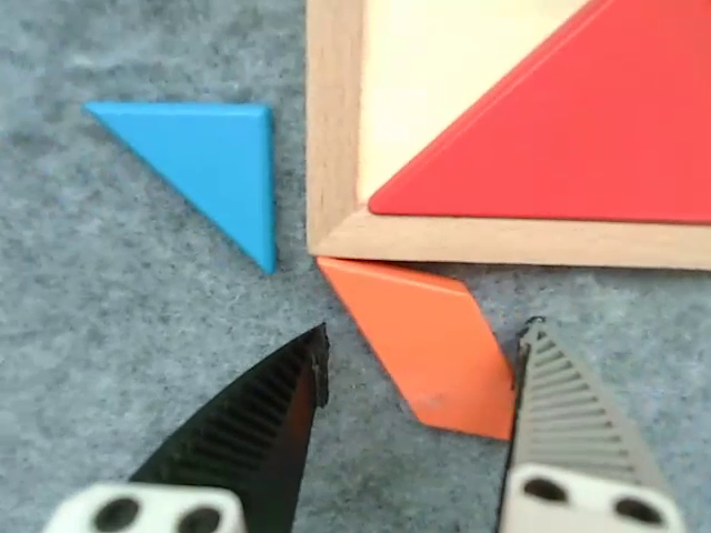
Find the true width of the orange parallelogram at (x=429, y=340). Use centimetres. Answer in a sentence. The span of the orange parallelogram at (x=429, y=340) from edge to edge is 2.6 centimetres.
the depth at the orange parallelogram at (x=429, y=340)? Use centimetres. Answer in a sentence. Relative to the camera, the orange parallelogram at (x=429, y=340) sits at a depth of 11.3 centimetres.
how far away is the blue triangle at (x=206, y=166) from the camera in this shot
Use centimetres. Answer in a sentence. The blue triangle at (x=206, y=166) appears at a camera distance of 9.8 centimetres.
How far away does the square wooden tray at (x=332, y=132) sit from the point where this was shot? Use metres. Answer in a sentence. Relative to the camera, the square wooden tray at (x=332, y=132) sits at a depth of 0.096 metres.
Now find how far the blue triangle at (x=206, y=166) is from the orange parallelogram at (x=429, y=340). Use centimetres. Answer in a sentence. The distance from the orange parallelogram at (x=429, y=340) to the blue triangle at (x=206, y=166) is 6.0 centimetres.
